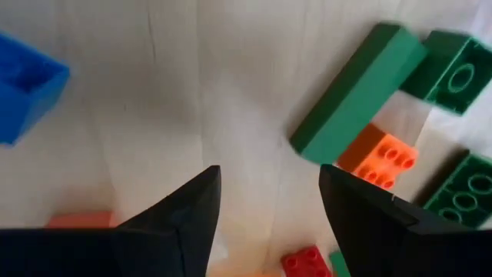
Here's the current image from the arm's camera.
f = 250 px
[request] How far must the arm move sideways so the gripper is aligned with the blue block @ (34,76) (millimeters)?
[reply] left by 81 millimeters
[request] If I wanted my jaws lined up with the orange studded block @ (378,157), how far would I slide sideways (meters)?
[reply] right by 0.063 meters
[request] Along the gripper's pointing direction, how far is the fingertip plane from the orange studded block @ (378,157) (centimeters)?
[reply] 2.8 centimeters
